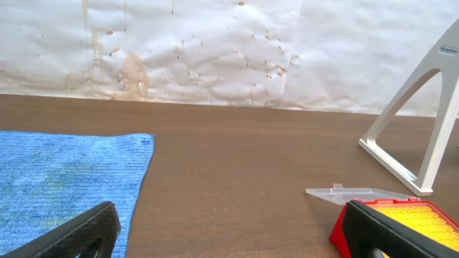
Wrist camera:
Q1. Please estimate how far the cloth at pixel x=64, y=178 lies ahead of the gripper tips along its pointing axis. Use cm. A rough figure will do.
A1. That'd be 18 cm.

Q2. my fingertips and the tip box at pixel x=420, y=214: how far apart, in cm? A rough figure will do.
A2. About 30 cm.

Q3. how far left-right is the cloth at pixel x=64, y=178 relative to the hand
Use cm. A rough figure will do.
A3. Looks like 24 cm left.

